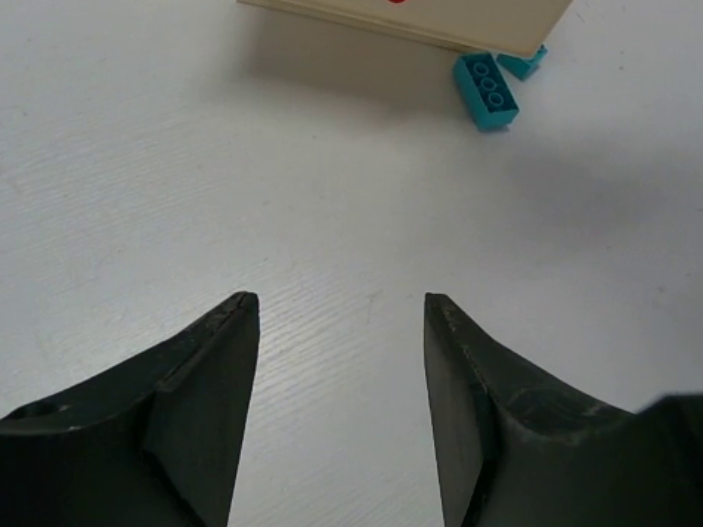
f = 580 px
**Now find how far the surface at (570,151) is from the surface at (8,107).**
approximately 44.4 cm

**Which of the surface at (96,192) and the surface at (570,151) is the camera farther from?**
the surface at (570,151)

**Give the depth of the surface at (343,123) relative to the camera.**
approximately 45.9 cm

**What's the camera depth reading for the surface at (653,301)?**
approximately 45.1 cm

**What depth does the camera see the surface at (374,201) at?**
approximately 43.6 cm

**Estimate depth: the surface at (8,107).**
approximately 40.5 cm

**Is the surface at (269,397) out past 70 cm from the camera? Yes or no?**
no

